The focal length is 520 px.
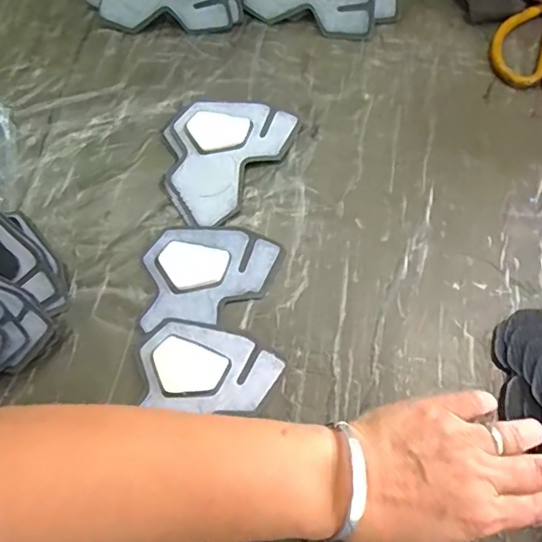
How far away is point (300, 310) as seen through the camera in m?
0.400

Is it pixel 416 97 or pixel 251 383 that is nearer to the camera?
pixel 251 383

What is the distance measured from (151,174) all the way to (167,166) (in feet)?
0.051

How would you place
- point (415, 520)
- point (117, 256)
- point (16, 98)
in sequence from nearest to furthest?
point (415, 520)
point (117, 256)
point (16, 98)

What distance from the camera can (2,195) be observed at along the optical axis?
0.453 metres

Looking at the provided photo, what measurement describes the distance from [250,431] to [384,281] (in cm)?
16.7

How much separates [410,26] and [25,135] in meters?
0.366

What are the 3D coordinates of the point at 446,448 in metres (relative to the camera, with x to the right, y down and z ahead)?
(0.097, 0.097, 0.293)

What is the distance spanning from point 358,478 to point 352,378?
0.104 meters

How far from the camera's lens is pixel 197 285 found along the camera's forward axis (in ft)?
1.345

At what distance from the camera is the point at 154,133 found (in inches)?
18.27

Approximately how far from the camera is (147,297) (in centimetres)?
41.3

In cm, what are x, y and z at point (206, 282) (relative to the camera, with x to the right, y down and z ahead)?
(-5.0, 0.8, 41.1)

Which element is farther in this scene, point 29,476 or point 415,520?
point 415,520

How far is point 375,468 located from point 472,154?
0.874ft

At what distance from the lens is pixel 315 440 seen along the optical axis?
29.4 cm

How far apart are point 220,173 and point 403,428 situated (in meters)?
0.250

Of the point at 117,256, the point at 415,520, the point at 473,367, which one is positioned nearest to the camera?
the point at 415,520

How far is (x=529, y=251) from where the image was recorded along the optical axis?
39.3 centimetres

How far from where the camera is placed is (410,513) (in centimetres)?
28.5

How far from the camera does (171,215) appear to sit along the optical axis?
0.438m

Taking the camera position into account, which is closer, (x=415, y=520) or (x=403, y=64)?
(x=415, y=520)

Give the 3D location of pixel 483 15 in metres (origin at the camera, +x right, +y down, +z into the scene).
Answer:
(0.194, -0.234, 0.453)
